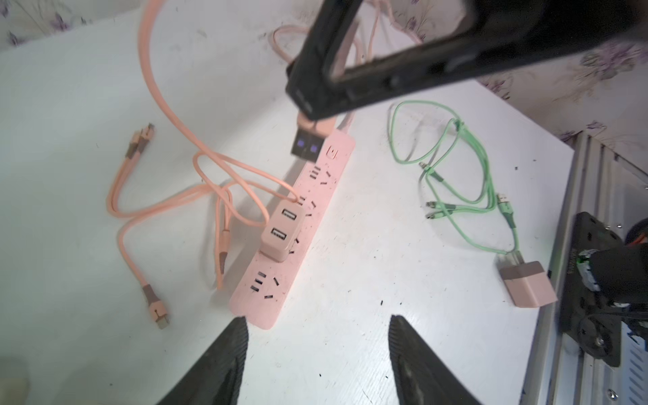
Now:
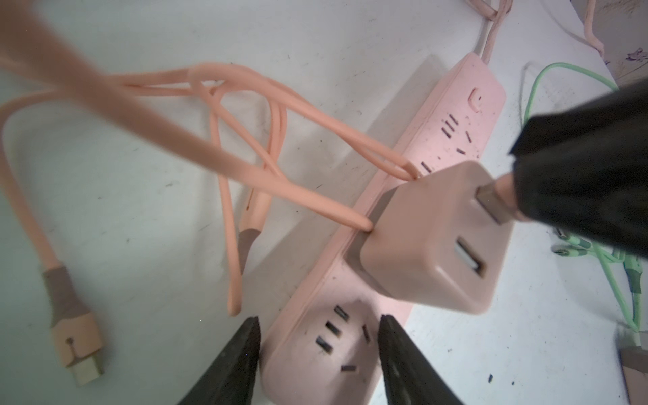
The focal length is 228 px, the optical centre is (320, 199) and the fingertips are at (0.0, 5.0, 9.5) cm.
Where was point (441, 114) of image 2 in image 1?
[308, 168]
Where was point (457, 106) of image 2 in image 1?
[319, 160]
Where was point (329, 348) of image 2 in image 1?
[257, 289]
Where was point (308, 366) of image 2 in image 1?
[248, 298]
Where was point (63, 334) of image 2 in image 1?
[153, 308]
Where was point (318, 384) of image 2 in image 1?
[253, 305]
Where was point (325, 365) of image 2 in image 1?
[256, 296]
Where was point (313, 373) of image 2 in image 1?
[250, 300]
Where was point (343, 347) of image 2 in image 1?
[264, 288]
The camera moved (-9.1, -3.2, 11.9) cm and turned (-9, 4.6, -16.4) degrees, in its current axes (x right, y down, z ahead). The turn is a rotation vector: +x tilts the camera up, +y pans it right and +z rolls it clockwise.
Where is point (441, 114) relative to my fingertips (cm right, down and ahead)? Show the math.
Same point in image 1: (308, 168)
Lens distortion: small
Corrected for the turn = (308, 168) rotated by (9, -4.6, 16.4) degrees = (304, 126)
Shift in x = 304 - 441 = -137 px
Pixels from centre = 304 - 320 = -16 px
Depth = (focal length * move right - pixels from centre * move ahead) / shift = (228 * (-9.1) - (-16) * 11.9) / (-137) = (-2074.8 - (-190.4)) / (-137) = -1884.4 / (-137) = 13.8 cm
Right of the camera ≈ 7.4 cm
Down from the camera ≈ -4.8 cm
From the fingertips = (right, down, depth) - fingertips = (7.4, -4.8, 13.8) - (0.0, 5.0, 9.5) = (7.4, -9.8, 4.3) cm
Is that point where the fingertips would close? no
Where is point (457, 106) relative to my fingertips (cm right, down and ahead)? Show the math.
Same point in image 1: (319, 160)
Lens distortion: small
Corrected for the turn = (319, 160) rotated by (9, -4.6, 16.4) degrees = (317, 121)
Shift in x = 317 - 457 = -140 px
Pixels from centre = 317 - 320 = -3 px
Depth = (focal length * move right - pixels from centre * move ahead) / shift = (228 * (-9.1) - (-3) * 11.9) / (-140) = (-2074.8 - (-35.7)) / (-140) = -2039.1 / (-140) = 14.6 cm
Right of the camera ≈ 8.8 cm
Down from the camera ≈ -5.5 cm
From the fingertips = (right, down, depth) - fingertips = (8.8, -5.5, 14.6) - (0.0, 5.0, 9.5) = (8.8, -10.5, 5.1) cm
Is that point where the fingertips would close? no
